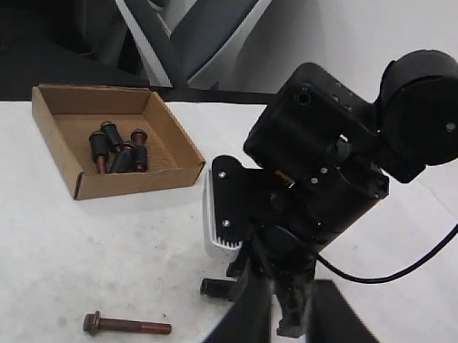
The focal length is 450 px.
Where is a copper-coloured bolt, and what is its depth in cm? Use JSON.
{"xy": [127, 327], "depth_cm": 39.4}
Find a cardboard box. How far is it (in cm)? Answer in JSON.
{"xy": [133, 181], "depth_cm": 50.9}
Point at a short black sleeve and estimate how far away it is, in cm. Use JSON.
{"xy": [214, 288], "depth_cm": 45.9}
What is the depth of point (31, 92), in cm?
57.8
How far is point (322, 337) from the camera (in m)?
0.092
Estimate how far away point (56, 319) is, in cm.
38.1
